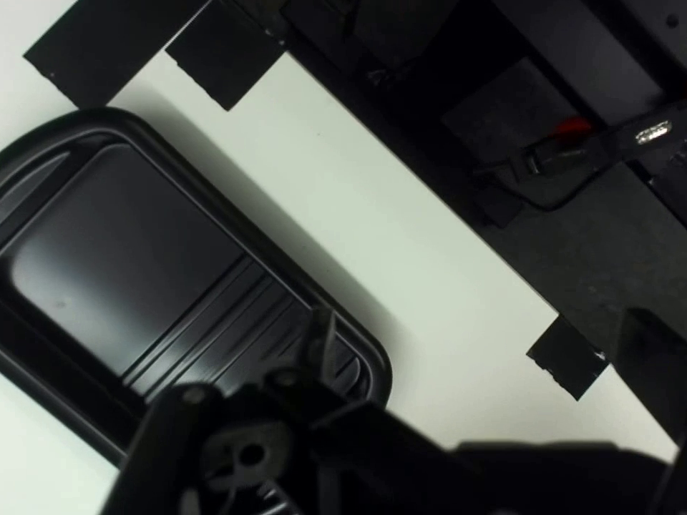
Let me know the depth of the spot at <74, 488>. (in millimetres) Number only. 339
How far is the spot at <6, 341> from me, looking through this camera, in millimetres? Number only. 311
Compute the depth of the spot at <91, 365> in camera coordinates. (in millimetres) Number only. 331
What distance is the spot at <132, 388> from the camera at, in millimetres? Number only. 333
